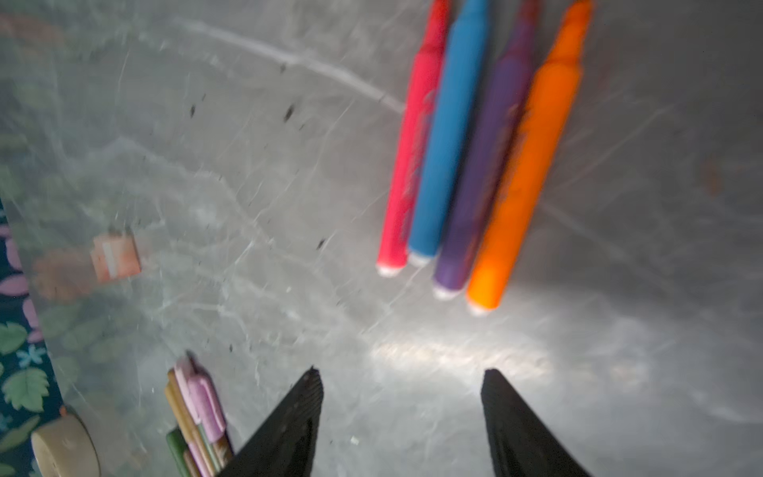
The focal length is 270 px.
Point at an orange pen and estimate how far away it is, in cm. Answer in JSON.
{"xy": [560, 73], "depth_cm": 9.6}
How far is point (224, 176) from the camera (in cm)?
20.0
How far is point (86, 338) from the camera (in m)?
0.373
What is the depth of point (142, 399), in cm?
32.7
